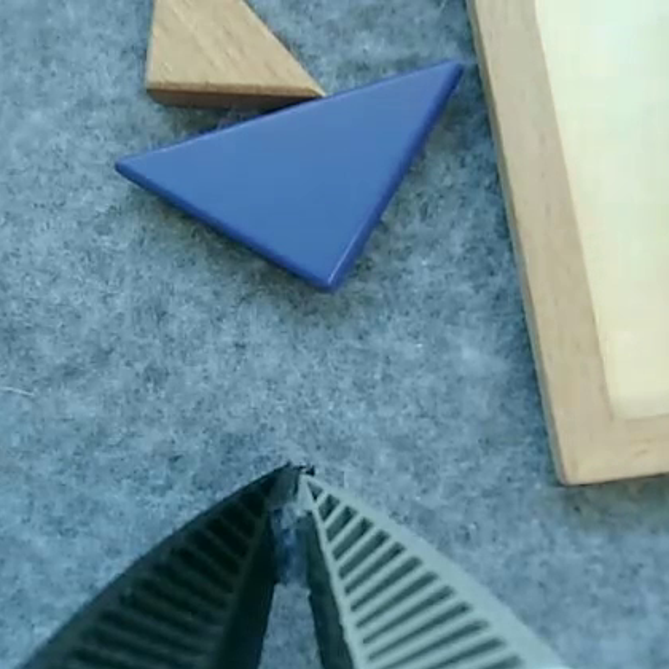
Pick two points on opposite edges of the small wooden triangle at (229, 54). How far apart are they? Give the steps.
Physical span ≈ 2.7 cm
Endpoints: (147, 52), (294, 56)
Span in pixels = √((294 − 147)² + (56 − 52)²) = 147 px
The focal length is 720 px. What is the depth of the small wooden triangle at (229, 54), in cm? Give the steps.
Distance = focal length × physical span / span in pixels = 720 × 2.7 / 147 = 13.2 cm
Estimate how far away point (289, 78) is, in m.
0.130
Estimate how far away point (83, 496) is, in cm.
13.7
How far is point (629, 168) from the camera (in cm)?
12.7
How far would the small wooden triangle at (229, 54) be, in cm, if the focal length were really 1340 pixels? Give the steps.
Distance = focal length × physical span / span in pixels = 1340 × 2.7 / 147 = 24.6 cm
